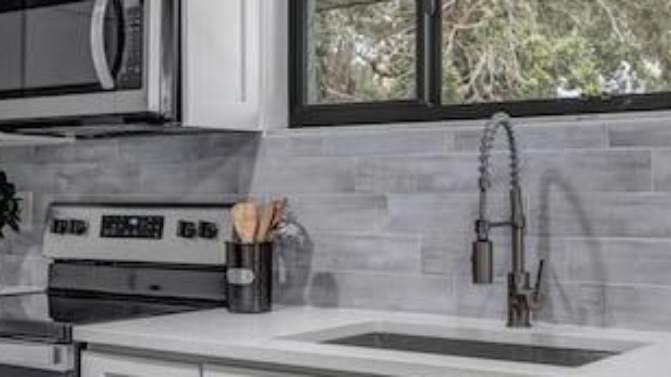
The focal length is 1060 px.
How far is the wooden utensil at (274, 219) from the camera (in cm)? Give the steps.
Edges: (281, 198), (265, 241)
Real size ≈ 12.0 cm
Size in the image = √((281 − 265)² + (241 − 198)²) = 46 px
Depth = focal length × real size / size in the image = 1060 × 12.0 / 46 = 276.5 cm
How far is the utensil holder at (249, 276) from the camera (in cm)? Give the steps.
Edges: (249, 242), (249, 313)
Real size ≈ 18.2 cm
Size in the image = 313 − 242 = 71 px
Depth = focal length × real size / size in the image = 1060 × 18.2 / 71 = 271.7 cm
